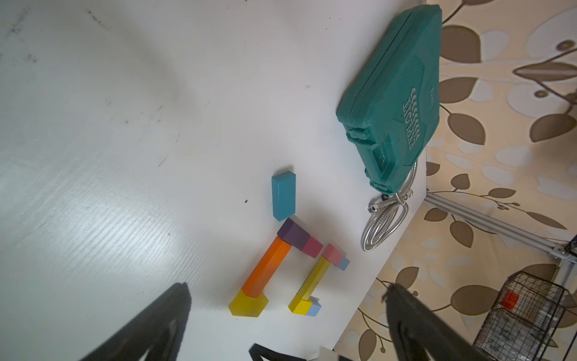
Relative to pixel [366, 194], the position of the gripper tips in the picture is lower.
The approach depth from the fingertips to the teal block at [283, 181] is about 162mm.
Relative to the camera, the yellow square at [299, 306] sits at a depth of 406mm.
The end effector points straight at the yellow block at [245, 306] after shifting 62mm to the left and 198mm down.
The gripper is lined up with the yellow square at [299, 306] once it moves 24mm to the right and 309mm down.
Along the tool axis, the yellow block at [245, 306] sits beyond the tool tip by 121mm.
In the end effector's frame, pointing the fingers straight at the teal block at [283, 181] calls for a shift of 5mm to the left and 27mm down.
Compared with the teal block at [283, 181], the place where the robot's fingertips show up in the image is lower.
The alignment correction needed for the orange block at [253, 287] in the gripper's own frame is 50mm to the left and 173mm down.
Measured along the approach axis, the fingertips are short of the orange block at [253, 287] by 131mm.
